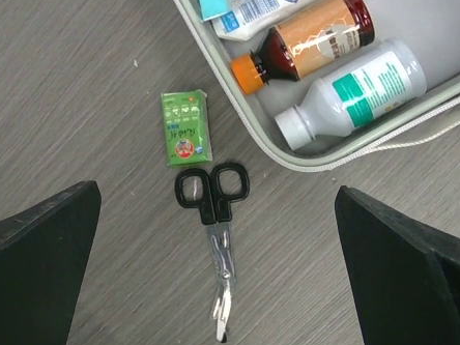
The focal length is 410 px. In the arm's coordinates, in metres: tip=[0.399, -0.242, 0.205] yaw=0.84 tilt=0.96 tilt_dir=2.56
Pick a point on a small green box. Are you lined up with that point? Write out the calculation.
Small green box: at (183, 108)
Where the gripper would land if lowered vertically: (265, 180)
Error right in the picture ≈ -0.063 m
Error up in the picture ≈ 0.057 m
Picture right, in the arm's axes = (cos(yaw), sin(yaw)) = (cos(0.84), sin(0.84)) = (0.667, 0.745)
Picture up, in the arm's axes = (-sin(yaw), cos(yaw)) = (-0.745, 0.667)
Move = error right · picture right + error up · picture up = -0.063 · (0.667, 0.745) + 0.057 · (-0.745, 0.667) = (-0.084, -0.009) m
Goal = tip + move = (0.399, -0.242) + (-0.084, -0.009) = (0.315, -0.251) m
Length of the move = √((-0.084)² + (-0.009)²) = 0.084 m
Lined up (within 0.02 m)? 0.084 ≥ 0.02, so no
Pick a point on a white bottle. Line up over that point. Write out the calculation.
White bottle: at (383, 79)
Where the gripper would land if lowered vertically: (265, 180)
Error right in the picture ≈ 0.082 m
Error up in the picture ≈ 0.067 m
Picture right, in the arm's axes = (cos(yaw), sin(yaw)) = (cos(0.84), sin(0.84)) = (0.667, 0.745)
Picture up, in the arm's axes = (-sin(yaw), cos(yaw)) = (-0.745, 0.667)
Move = error right · picture right + error up · picture up = 0.082 · (0.667, 0.745) + 0.067 · (-0.745, 0.667) = (0.005, 0.106) m
Goal = tip + move = (0.399, -0.242) + (0.005, 0.106) = (0.404, -0.136) m
Length of the move = √(0.005² + 0.106²) = 0.106 m
Lined up before moving (within 0.02 m)? 0.106 ≥ 0.02, so no
